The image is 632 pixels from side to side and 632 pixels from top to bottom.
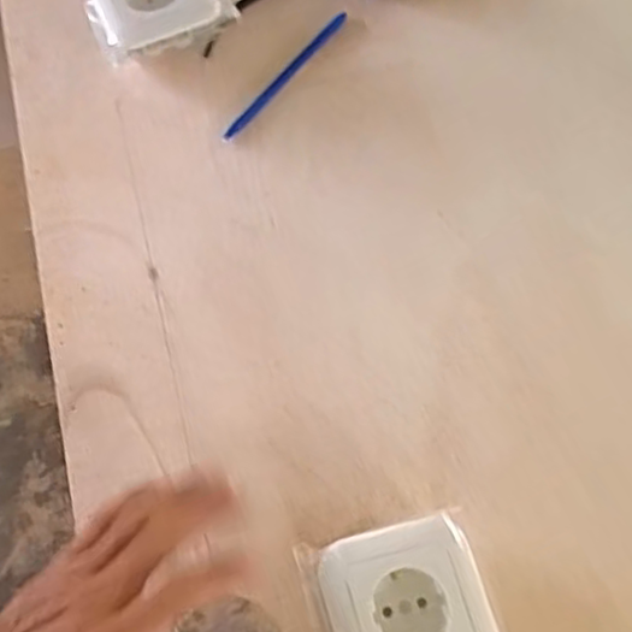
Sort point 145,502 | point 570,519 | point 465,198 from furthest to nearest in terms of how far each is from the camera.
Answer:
point 465,198 > point 570,519 > point 145,502

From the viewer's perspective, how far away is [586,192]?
580 mm

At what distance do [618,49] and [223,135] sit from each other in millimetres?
284

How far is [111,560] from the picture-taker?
418 mm

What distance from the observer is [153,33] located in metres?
0.564

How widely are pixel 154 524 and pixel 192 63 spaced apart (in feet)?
1.105

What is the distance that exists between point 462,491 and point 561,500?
56 millimetres

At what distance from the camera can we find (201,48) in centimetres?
59.5

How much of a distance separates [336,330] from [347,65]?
0.652ft

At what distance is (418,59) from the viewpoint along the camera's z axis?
604mm

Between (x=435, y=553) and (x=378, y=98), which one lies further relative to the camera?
(x=378, y=98)

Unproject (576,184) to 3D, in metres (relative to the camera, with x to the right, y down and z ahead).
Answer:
(0.171, -0.089, 0.580)

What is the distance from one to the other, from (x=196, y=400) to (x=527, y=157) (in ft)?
0.914

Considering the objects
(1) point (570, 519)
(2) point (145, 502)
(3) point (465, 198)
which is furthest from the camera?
(3) point (465, 198)

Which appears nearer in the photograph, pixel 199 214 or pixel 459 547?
pixel 459 547

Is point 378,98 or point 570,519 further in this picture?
point 378,98

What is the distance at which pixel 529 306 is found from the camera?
21.74 inches

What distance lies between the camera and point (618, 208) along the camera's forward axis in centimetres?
57.7

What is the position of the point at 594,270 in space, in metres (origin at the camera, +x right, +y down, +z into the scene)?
(0.176, -0.031, 0.562)

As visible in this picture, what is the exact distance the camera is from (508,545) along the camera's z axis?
19.63 inches

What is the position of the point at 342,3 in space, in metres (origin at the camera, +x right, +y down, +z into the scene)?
(0.019, -0.234, 0.615)

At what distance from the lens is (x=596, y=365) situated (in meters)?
0.542

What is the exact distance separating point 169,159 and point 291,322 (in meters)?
0.147
